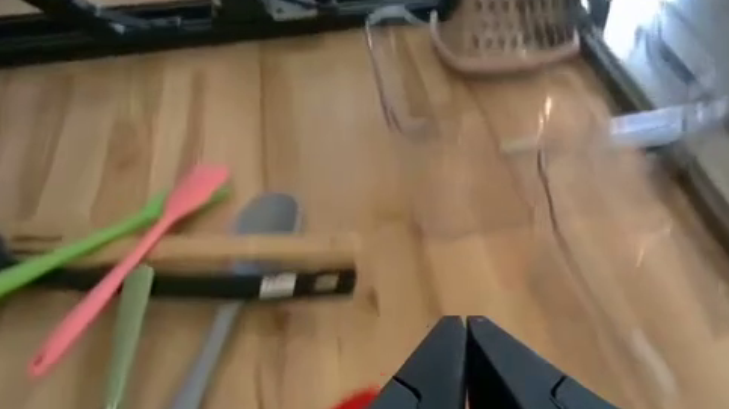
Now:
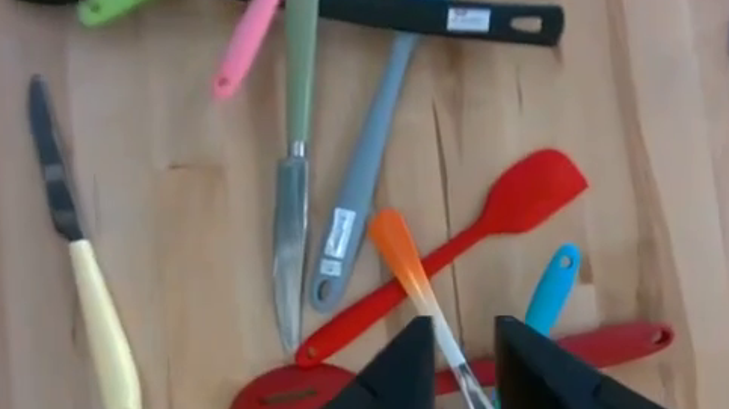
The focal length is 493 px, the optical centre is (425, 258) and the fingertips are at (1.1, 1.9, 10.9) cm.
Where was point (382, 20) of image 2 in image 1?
[206, 296]
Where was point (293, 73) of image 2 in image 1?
[116, 349]
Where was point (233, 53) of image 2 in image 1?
[56, 334]
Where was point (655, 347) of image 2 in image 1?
out of view
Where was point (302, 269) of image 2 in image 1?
out of view
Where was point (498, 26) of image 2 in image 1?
[302, 287]
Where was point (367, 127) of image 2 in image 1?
[180, 389]
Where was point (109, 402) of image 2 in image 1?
out of view
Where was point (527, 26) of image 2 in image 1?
[326, 284]
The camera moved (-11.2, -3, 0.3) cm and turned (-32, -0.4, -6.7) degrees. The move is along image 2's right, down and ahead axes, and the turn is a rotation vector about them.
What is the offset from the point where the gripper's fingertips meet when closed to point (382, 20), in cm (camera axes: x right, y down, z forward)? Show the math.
Match in image 1: (206, 296)
Lens distortion: small
Corrected for the turn = (206, 296) rotated by (32, 0.4, 6.7) degrees = (194, -30)
Parallax in x = 194 − 382 = -188 px
Pixels from centre = 194 − 425 = -231 px
Depth = (focal length × move right − pixels from centre × move ahead) / parallax = (493 × (-11.2) − (-231) × 0.3) / (-188) = (-5521.6 − (-69.3)) / (-188) = -5452.3 / (-188) = 29.0 cm
Right of the camera = (x − centre x) × depth / focal length = (382 − 425) × 29.0 / 493 = -2.5 cm
Down from the camera = (y − centre y) × depth / focal length = (20 − 258) × 29.0 / 493 = -14.0 cm
Offset = (right, down, depth) − fingertips = (-2.5, -14.0, 29.0) − (1.1, 1.9, 10.9) = (-3.6, -15.9, 18.1) cm
Between the fingers? no
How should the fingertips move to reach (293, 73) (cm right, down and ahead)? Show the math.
Match in image 1: (116, 349)
Lens distortion: small
Corrected for the turn = (116, 349) rotated by (32, 0.4, 6.7) degrees = (105, 23)
Parallax in x = 105 − 293 = -188 px
Pixels from centre = 105 − 425 = -320 px
Depth = (focal length × move right − pixels from centre × move ahead) / parallax = (493 × (-11.2) − (-320) × 0.3) / (-188) = (-5521.6 − (-96)) / (-188) = -5425.6 / (-188) = 28.9 cm
Right of the camera = (x − centre x) × depth / focal length = (293 − 425) × 28.9 / 493 = -7.7 cm
Down from the camera = (y − centre y) × depth / focal length = (73 − 258) × 28.9 / 493 = -10.8 cm
Offset = (right, down, depth) − fingertips = (-7.7, -10.8, 28.9) − (1.1, 1.9, 10.9) = (-8.8, -12.7, 18.0) cm
Between the fingers? no
